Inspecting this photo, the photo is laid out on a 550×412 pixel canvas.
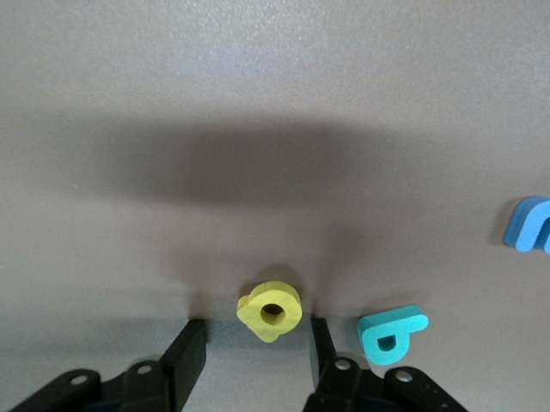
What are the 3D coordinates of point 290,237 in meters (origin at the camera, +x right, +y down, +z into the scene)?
(0.005, 0.011, 0.138)

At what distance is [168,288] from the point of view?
142mm

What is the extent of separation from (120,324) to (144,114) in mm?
93

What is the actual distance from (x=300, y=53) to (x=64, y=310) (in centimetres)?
14.2

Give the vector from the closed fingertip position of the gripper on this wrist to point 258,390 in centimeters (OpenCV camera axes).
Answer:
(0.1, 2.9, 0.3)

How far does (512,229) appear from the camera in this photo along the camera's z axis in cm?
14.2

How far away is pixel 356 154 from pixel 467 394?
0.151m

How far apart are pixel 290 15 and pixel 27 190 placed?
114mm

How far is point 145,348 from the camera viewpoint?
0.152 m

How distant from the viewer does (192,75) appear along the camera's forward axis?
0.114 metres

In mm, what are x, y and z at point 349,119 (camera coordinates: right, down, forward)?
(27, -33, 123)

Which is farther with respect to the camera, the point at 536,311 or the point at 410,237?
the point at 536,311

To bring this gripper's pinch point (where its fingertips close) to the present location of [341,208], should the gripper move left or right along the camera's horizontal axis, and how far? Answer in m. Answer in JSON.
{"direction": "right", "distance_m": 0.036}

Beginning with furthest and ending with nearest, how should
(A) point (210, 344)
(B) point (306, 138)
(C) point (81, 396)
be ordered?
(A) point (210, 344) → (B) point (306, 138) → (C) point (81, 396)

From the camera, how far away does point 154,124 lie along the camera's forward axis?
0.118 m

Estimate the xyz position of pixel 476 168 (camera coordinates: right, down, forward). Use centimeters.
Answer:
(8.0, -1.7, 13.3)

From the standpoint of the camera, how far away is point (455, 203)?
13.8cm

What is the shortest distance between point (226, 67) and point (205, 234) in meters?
0.064

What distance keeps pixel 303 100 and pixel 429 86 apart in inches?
1.83

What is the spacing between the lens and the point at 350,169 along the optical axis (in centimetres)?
13.0

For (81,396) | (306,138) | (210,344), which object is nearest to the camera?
(81,396)

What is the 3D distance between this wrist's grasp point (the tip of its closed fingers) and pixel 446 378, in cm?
10.3

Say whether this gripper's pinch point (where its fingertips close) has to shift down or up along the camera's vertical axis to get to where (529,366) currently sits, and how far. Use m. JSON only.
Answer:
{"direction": "down", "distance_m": 0.021}

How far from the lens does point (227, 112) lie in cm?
11.9

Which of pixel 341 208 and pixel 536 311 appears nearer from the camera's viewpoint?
pixel 341 208

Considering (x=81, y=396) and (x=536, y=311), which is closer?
(x=81, y=396)

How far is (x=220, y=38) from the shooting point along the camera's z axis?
110 millimetres
